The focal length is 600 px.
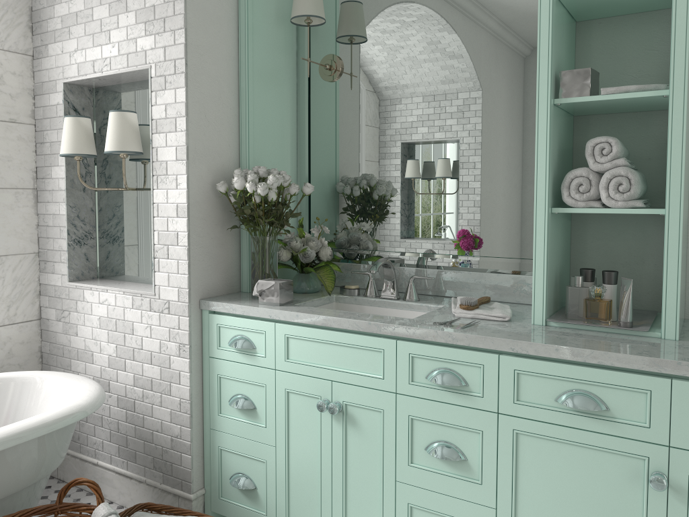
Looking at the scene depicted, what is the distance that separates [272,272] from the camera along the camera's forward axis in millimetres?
2875

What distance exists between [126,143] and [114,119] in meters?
0.13

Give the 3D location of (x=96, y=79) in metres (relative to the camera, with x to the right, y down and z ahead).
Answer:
(-1.30, -0.81, 3.13)

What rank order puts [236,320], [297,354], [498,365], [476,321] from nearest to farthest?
[498,365], [476,321], [297,354], [236,320]

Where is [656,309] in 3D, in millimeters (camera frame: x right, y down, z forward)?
(1297, 318, 2479)

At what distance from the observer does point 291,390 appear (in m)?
2.60

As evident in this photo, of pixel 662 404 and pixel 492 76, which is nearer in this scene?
pixel 662 404

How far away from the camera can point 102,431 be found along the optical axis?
10.5ft

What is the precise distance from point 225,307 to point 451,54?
1628 mm

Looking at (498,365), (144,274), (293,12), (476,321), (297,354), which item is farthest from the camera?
(144,274)

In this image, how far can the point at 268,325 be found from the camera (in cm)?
265

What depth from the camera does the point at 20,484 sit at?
7.71 ft

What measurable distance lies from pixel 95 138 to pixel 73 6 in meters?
0.70

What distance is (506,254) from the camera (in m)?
2.80

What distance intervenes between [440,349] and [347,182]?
129cm

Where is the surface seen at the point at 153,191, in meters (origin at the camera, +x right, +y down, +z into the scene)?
(-0.93, -0.20, 2.89)

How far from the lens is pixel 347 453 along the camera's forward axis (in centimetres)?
247

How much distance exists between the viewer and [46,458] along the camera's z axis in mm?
2443

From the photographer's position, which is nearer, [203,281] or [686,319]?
[686,319]

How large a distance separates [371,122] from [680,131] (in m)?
1.52

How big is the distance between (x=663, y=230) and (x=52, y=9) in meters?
3.24

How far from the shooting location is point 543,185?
2.27 metres

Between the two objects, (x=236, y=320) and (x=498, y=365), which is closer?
(x=498, y=365)
